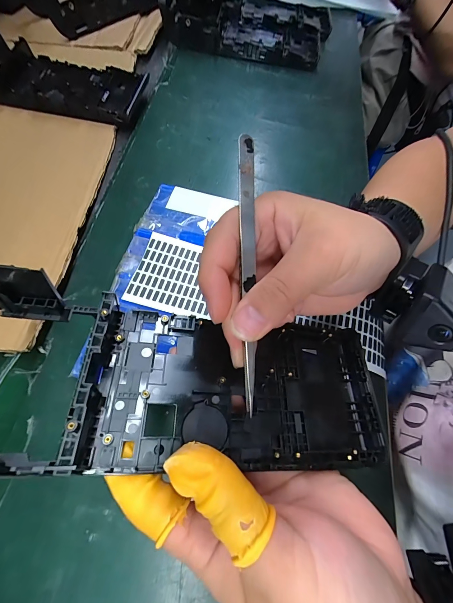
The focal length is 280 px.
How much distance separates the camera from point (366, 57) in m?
0.669

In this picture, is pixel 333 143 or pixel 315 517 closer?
pixel 315 517

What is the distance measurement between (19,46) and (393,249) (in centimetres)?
45.0

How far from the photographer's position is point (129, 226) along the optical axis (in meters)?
0.261

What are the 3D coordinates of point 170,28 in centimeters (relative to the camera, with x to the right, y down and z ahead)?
(-7.3, -35.7, 36.8)

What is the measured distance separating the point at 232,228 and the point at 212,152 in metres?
0.222

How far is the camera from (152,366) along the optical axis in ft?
0.463

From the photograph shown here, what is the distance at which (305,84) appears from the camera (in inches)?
14.71

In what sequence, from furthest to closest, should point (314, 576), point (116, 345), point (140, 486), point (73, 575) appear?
1. point (73, 575)
2. point (116, 345)
3. point (140, 486)
4. point (314, 576)

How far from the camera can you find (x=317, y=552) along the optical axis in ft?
0.298

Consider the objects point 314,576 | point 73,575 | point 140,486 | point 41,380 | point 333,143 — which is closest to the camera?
point 314,576

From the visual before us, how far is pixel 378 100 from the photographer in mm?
687

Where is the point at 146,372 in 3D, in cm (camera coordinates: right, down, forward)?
(-3.9, 3.5, 13.9)

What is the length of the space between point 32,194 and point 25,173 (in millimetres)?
31

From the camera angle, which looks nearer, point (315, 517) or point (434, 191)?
point (315, 517)

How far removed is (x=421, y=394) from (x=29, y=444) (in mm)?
281

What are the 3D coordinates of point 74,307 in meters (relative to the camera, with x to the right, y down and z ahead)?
(-0.078, 0.003, 0.148)

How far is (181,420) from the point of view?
13.2 centimetres

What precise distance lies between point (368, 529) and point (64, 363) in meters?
0.209

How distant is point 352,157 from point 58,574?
429 millimetres

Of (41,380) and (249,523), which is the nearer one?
(249,523)

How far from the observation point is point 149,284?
22.4 centimetres

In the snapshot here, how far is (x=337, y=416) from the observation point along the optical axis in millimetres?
150
